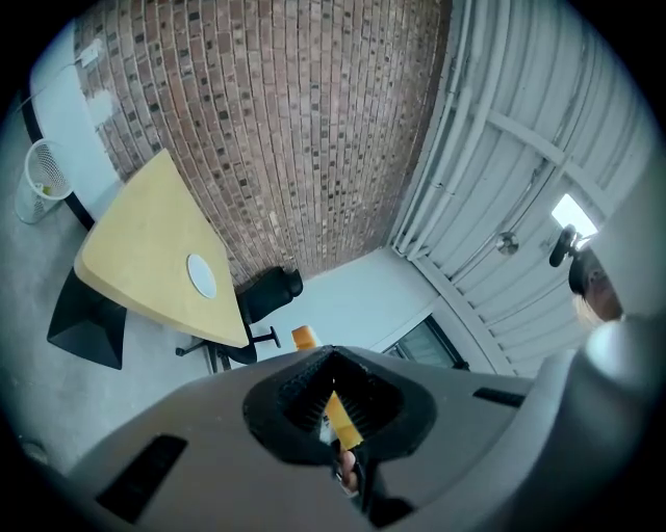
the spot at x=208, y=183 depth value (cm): 69.4
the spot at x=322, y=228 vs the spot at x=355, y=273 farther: spot at x=355, y=273
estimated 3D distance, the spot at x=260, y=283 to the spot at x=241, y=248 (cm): 36.0
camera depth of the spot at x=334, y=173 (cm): 107.7
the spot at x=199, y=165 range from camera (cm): 59.8
